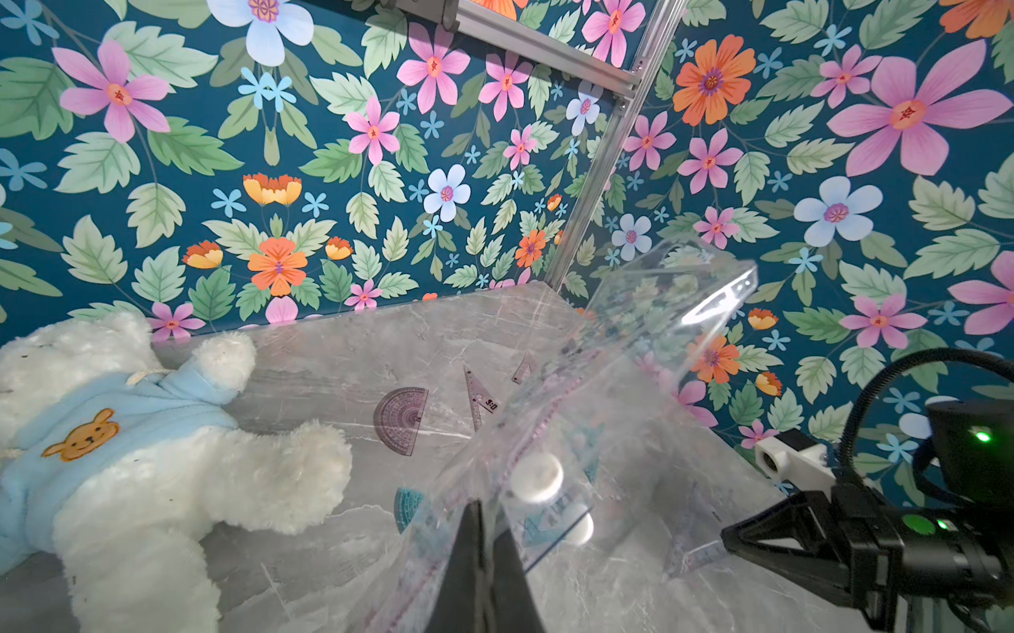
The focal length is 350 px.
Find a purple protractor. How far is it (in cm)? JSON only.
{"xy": [399, 410], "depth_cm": 45.6}
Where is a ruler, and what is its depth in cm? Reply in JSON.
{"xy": [480, 399], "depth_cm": 51.0}
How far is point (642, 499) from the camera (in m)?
0.46
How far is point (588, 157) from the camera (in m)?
0.72
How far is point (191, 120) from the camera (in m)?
0.35
